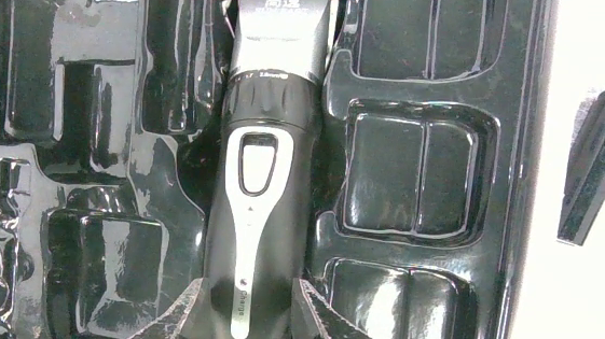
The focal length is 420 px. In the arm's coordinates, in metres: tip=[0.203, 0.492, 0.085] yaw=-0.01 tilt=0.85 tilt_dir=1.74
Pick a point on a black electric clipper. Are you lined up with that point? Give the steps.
Black electric clipper: at (287, 8)
Where the gripper would land if it went straight down: (254, 287)
Gap right in the image ≈ 0.011 m
Gap up in the image ≈ 0.107 m
Image right, in the arm's axes = (cos(yaw), sin(yaw)) = (cos(-0.01), sin(-0.01)) = (1.000, -0.010)
Image up, in the arm's axes = (-sin(yaw), cos(yaw)) = (0.010, 1.000)
Move = gap right × image right + gap up × image up = 0.011 × (1.000, -0.010) + 0.107 × (0.010, 1.000) = (0.012, 0.107) m
New position = tip + move = (0.203, 0.492) + (0.012, 0.107) = (0.215, 0.599) m
Distance to move = √(0.012² + 0.107²) = 0.108 m
Lined up (within 0.02 m)? 0.108 ≥ 0.02, so no
